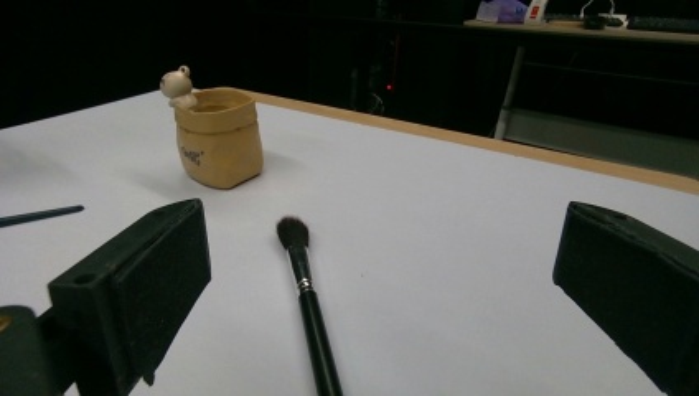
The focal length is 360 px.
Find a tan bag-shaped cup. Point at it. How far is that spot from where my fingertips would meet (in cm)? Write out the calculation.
Where the fingertips would meet: pixel (377, 218), depth ≈ 11.2 cm
Tan bag-shaped cup: pixel (220, 144), depth ≈ 31.9 cm
Ahead = object depth − fingertip depth = 31.9 − 11.2 = 20.7 cm
Right of the fingertips ≈ -12.4 cm
Down from the fingertips ≈ -5.4 cm
Distance = √(ahead² + right² + down²) = √(20.7² + (-12.4)² + (-5.4)²) = 24.7 cm
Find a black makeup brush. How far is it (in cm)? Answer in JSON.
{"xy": [292, 231], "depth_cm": 25.9}
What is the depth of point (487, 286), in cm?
23.4
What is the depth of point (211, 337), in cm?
20.1
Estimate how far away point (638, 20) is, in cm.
111.5
